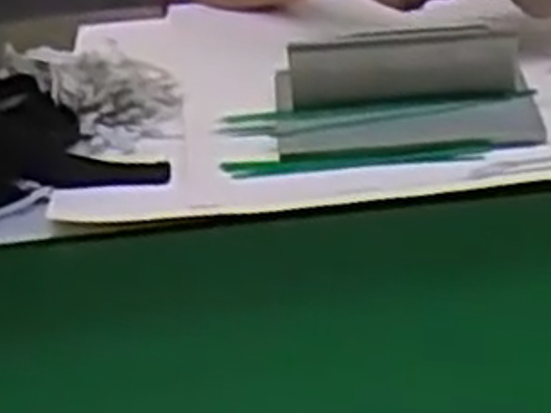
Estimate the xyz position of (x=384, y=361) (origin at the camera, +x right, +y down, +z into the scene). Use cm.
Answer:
(9.7, 13.8, 109.5)

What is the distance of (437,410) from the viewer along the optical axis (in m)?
1.10

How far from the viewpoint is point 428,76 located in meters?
0.94

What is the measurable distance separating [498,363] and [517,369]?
0.02 m

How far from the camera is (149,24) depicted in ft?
3.64

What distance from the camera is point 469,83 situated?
3.096 feet

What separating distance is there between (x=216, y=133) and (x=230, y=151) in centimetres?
3.0

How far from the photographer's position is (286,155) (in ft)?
2.93

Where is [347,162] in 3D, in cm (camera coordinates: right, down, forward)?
(5.1, -3.1, 88.7)

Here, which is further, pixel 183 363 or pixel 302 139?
pixel 183 363

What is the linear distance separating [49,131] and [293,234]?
235mm

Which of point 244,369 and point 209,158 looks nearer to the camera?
point 209,158

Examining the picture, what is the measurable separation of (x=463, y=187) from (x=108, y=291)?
1.103ft

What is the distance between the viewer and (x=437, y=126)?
0.92 meters

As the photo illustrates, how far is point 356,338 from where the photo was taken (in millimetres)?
1091

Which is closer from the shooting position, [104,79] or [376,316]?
[104,79]

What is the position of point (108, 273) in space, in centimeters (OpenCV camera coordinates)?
(-13.5, 5.5, 103.5)

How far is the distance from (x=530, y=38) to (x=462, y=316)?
0.25 metres

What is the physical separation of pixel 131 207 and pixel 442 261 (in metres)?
0.32

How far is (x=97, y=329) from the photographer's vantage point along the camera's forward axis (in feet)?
3.45

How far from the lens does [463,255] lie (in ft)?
3.46
